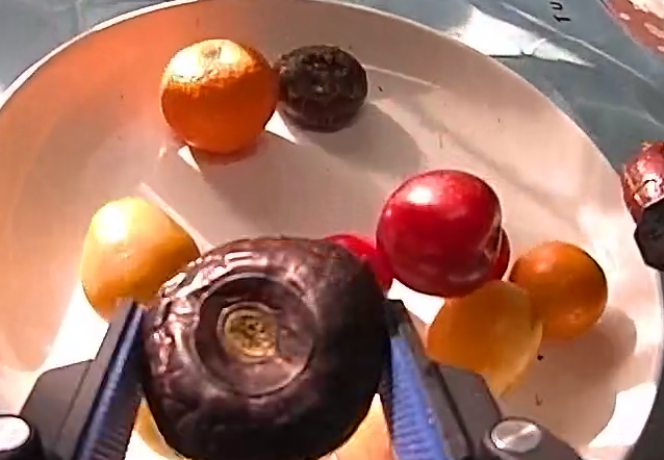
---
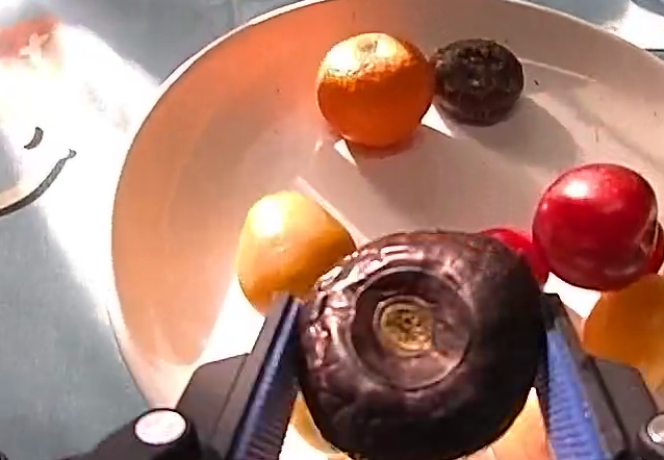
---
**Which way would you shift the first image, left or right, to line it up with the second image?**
Right

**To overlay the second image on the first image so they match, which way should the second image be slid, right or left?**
Left

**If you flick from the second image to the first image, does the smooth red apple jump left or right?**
Left

